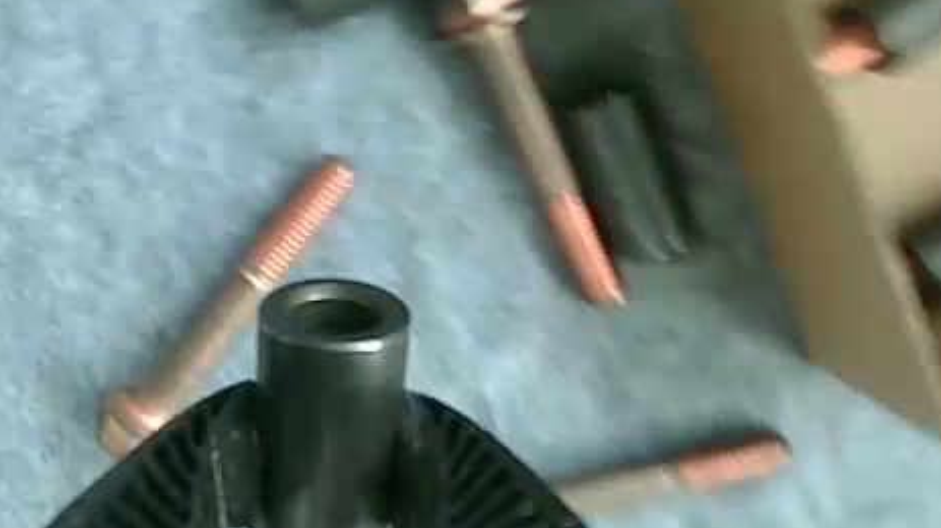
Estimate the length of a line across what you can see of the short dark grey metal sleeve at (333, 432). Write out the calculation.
Real size ≈ 1.6 cm
Edges: (259, 428), (395, 436)
Apparent size = √((395 − 259)² + (436 − 428)²) = 136 px
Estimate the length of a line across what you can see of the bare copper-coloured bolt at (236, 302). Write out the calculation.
Real size ≈ 7.4 cm
Edges: (106, 447), (352, 174)
Apparent size = √((352 − 106)² + (447 − 174)²) = 367 px
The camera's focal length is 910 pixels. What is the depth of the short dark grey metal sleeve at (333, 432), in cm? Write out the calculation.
Distance from the camera = focal length × real size ÷ apparent size = 910 × 1.6 ÷ 136 = 10.7 cm
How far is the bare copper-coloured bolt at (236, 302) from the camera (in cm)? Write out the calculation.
Distance from the camera = focal length × real size ÷ apparent size = 910 × 7.4 ÷ 367 = 18.3 cm
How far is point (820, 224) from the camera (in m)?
0.170
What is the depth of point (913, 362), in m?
0.160
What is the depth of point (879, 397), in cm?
18.2
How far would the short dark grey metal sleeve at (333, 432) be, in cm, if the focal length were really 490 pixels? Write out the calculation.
Distance from the camera = focal length × real size ÷ apparent size = 490 × 1.6 ÷ 136 = 5.8 cm
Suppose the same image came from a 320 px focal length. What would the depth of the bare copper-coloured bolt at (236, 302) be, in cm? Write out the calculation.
Distance from the camera = focal length × real size ÷ apparent size = 320 × 7.4 ÷ 367 = 6.5 cm
